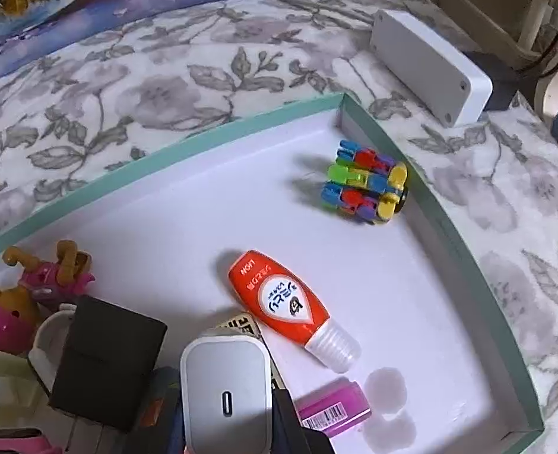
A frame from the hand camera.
What's the distance to the white charger seen at (225, 407) from the camera position?
A: 9.6 centimeters
B: 4.7 centimeters
C: 1.1 centimeters
D: 2.3 centimeters
=> A: 9.6 centimeters
Which one is more in the foreground, the spot at (330, 249) or the spot at (522, 379)?
A: the spot at (522, 379)
B: the spot at (330, 249)
=> A: the spot at (522, 379)
The spot at (50, 413) or the spot at (136, 24): which one is farther away from the camera?
A: the spot at (136, 24)
B: the spot at (50, 413)
=> A: the spot at (136, 24)
What's the camera depth reading for the orange tube seen at (281, 300)?
A: 36.0 centimeters
B: 16.7 centimeters
C: 7.7 centimeters
D: 3.6 centimeters
=> B: 16.7 centimeters
